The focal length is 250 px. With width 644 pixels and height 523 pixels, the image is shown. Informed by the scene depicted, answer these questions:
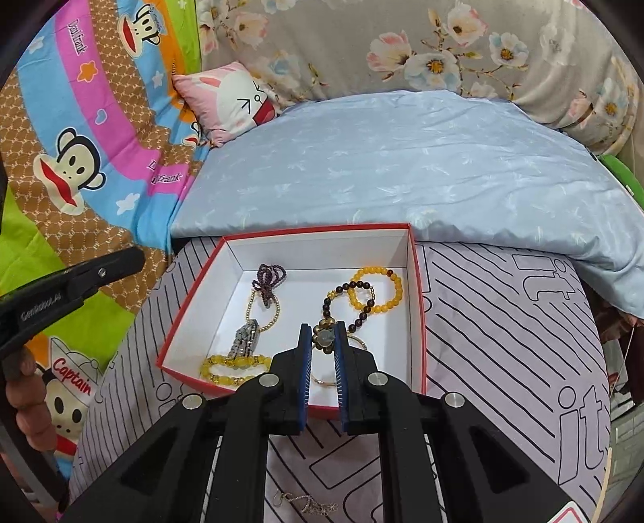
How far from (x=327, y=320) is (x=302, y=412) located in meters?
0.195

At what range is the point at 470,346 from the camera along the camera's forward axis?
20.4 centimetres

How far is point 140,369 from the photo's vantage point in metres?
0.253

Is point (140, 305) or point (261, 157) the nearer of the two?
point (140, 305)

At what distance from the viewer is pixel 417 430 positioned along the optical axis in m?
0.051

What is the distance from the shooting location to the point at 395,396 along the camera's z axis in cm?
6.6

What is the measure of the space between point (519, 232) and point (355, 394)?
32.1cm

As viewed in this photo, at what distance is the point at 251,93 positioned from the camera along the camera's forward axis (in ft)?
2.489

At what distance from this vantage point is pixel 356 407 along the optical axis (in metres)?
0.067

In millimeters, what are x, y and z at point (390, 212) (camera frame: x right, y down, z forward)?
(87, -76, 310)

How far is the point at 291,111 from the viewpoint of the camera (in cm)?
83.8

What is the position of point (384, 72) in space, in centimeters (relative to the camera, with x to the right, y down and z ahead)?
(23.6, -76.8, 71.9)

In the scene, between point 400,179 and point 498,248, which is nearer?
point 498,248

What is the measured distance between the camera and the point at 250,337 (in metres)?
0.255

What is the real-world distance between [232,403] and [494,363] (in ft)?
0.760

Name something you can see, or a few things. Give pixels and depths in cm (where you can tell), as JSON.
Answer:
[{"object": "red box", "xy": [417, 298], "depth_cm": 19.4}, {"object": "thin chain", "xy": [310, 505]}, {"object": "flower-shaped brooch", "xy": [324, 337]}, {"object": "yellow bead bracelet", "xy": [236, 368]}]

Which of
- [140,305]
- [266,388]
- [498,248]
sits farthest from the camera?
[140,305]

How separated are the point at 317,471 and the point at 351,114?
885 mm
